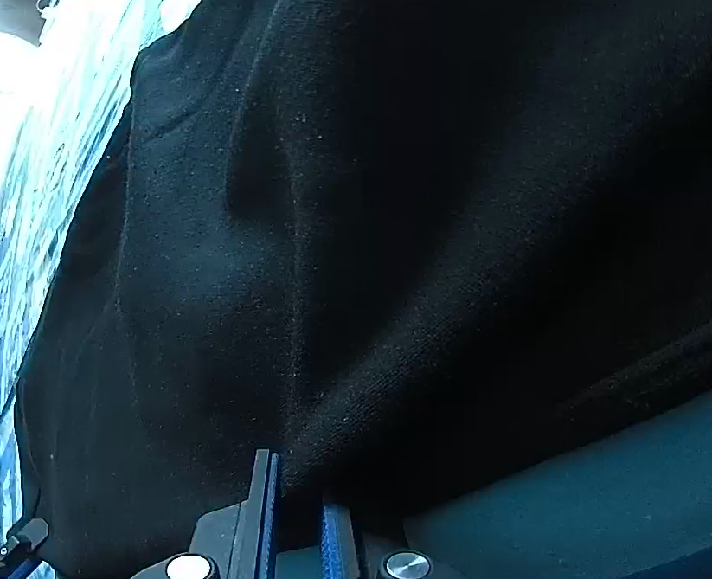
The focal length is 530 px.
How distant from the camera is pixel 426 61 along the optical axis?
10.3 cm

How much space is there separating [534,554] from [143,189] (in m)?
0.196

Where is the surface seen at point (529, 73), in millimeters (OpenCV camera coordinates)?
(35, -43, 96)

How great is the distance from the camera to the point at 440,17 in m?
0.100

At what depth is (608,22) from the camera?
8.3 centimetres

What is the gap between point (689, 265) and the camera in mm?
74

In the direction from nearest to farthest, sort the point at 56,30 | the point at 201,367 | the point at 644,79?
the point at 644,79 → the point at 201,367 → the point at 56,30

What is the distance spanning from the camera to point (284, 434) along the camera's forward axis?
0.130m

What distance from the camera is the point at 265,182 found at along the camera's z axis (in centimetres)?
14.7

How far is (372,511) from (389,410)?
0.022 metres

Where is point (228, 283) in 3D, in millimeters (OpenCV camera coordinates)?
(-37, -2, 152)

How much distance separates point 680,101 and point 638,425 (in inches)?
2.17

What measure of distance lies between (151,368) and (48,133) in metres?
0.839

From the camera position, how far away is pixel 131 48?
39.5cm

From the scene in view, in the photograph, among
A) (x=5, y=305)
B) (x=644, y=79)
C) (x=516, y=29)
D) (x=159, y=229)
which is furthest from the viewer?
(x=5, y=305)

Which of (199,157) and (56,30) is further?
(56,30)

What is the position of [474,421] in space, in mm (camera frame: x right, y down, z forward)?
(24, 25, 100)

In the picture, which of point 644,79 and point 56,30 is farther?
point 56,30

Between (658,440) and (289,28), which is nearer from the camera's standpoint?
(658,440)

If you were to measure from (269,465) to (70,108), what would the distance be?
699mm

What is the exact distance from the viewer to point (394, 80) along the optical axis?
0.104 metres

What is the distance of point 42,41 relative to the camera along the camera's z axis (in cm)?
162.7

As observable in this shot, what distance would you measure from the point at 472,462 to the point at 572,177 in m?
0.058
